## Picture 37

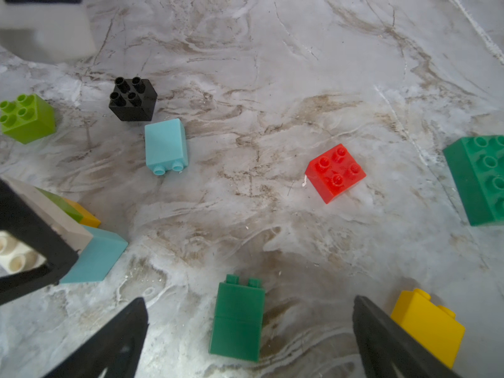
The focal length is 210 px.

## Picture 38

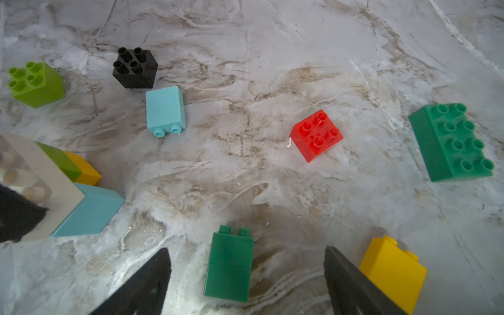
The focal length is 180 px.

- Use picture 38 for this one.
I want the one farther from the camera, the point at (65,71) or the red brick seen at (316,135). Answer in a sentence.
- It would be the point at (65,71).
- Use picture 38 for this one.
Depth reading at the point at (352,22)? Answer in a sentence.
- The point at (352,22) sits about 220 mm away.
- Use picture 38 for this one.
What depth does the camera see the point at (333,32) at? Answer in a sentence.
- It's roughly 215 mm from the lens.
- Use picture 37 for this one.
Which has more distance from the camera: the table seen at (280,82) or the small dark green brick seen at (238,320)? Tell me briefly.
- The table, I'd say.
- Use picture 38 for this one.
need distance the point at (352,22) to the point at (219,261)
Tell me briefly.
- 287 mm or so.
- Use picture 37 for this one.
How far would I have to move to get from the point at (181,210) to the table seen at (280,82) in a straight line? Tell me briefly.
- Somewhere around 154 mm.
